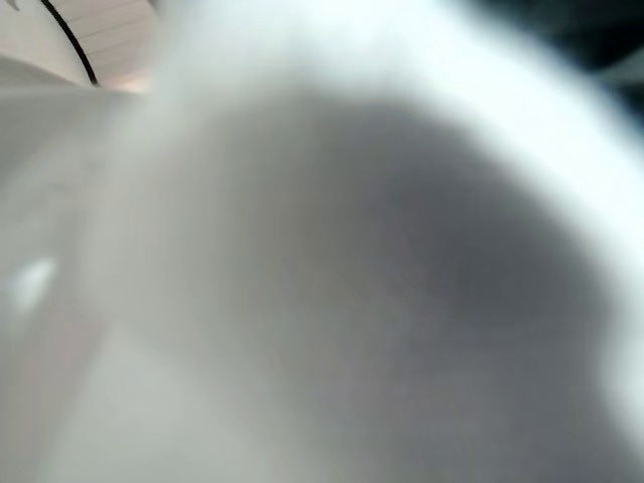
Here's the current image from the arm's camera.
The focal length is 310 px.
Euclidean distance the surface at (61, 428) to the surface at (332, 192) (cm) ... 12.3
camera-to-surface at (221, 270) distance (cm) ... 12.7
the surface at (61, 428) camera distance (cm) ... 10.0
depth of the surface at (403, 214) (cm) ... 12.2
